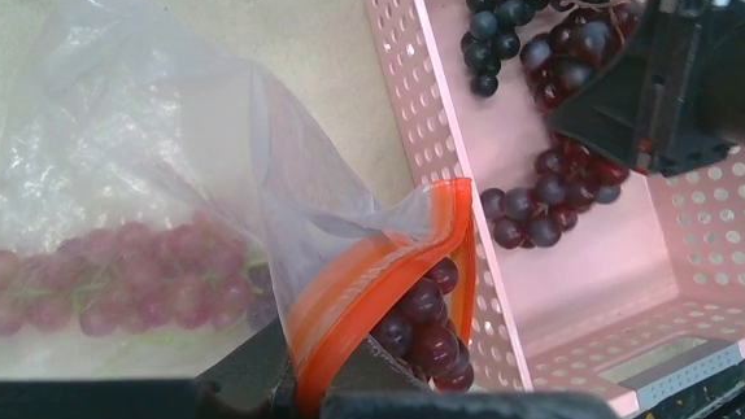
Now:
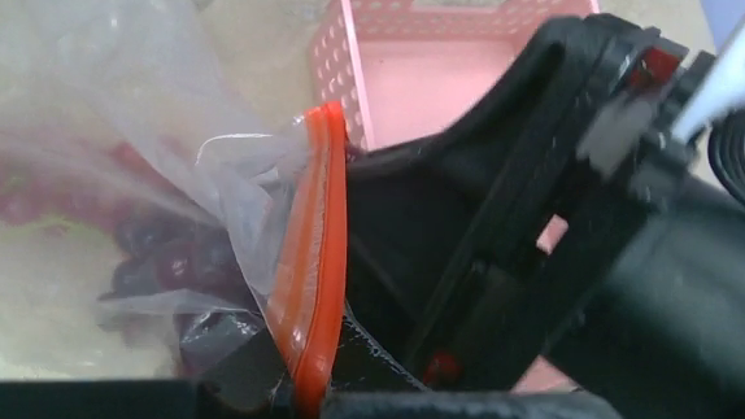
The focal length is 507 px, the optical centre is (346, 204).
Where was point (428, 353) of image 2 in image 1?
moved
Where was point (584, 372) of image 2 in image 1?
moved
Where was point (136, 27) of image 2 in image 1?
[208, 5]
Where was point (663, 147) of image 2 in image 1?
moved
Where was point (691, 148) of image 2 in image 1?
moved
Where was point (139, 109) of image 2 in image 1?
[212, 88]
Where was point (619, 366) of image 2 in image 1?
moved
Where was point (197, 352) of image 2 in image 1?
hidden
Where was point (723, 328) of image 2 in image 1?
out of view
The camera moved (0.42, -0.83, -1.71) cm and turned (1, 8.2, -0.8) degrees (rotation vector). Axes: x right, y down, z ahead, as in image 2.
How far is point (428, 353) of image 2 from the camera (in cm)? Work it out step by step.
In image 1: it moved, so can't triangulate
Depth ≈ 12.7 cm
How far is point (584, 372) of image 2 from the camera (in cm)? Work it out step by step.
In image 1: it moved, so can't triangulate
Depth ≈ 11.0 cm
